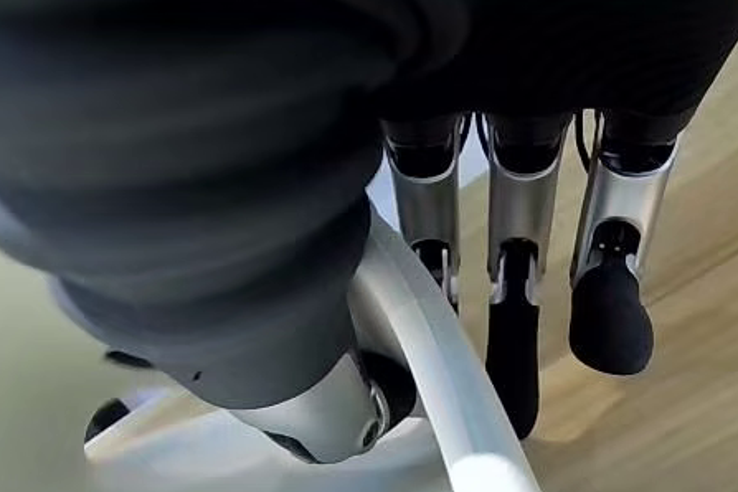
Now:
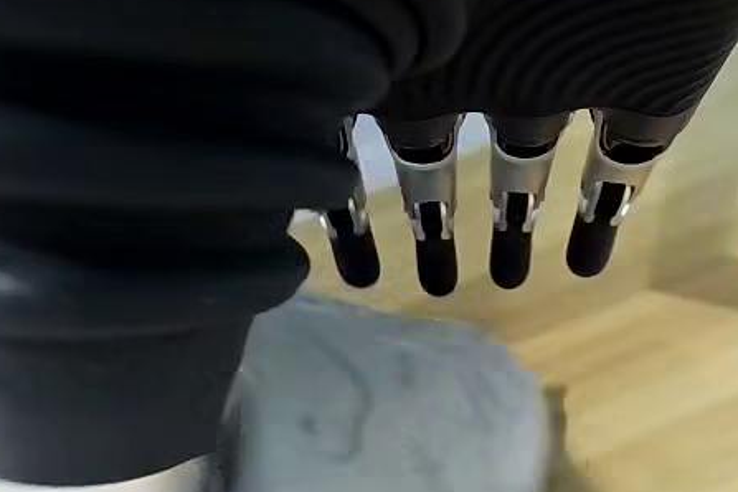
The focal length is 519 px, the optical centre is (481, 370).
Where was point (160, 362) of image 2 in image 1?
on the gripper
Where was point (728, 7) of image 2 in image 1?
on the gripper
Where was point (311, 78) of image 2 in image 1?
on the gripper
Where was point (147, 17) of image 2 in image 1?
on the gripper
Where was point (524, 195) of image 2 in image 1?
on the gripper
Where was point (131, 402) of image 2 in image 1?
on the gripper
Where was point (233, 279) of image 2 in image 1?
on the gripper
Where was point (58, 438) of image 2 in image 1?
on the gripper
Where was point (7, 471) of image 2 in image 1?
on the gripper
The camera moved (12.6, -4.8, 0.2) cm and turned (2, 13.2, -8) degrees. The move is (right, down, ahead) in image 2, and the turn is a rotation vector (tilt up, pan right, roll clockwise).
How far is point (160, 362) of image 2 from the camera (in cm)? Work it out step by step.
Same point in image 1: it moves with the camera, so can't triangulate
Depth ≈ 6.1 cm
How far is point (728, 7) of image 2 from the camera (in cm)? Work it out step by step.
Same point in image 1: it moves with the camera, so can't triangulate
Depth ≈ 6.8 cm
